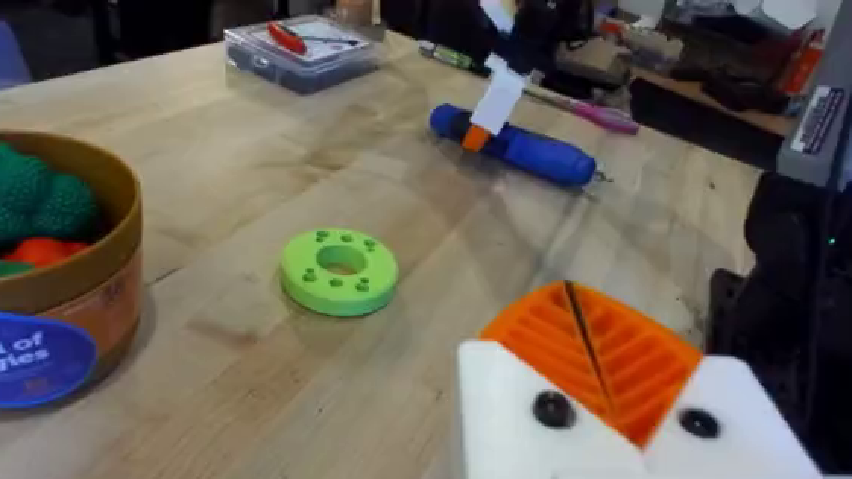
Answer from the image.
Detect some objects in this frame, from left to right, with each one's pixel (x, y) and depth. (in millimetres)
red toy vegetable: [37, 251], 291 mm
clear plastic box: [249, 47], 702 mm
red tool: [281, 35], 710 mm
green ring: [327, 271], 406 mm
green marker: [450, 57], 936 mm
blue electric screwdriver: [565, 164], 631 mm

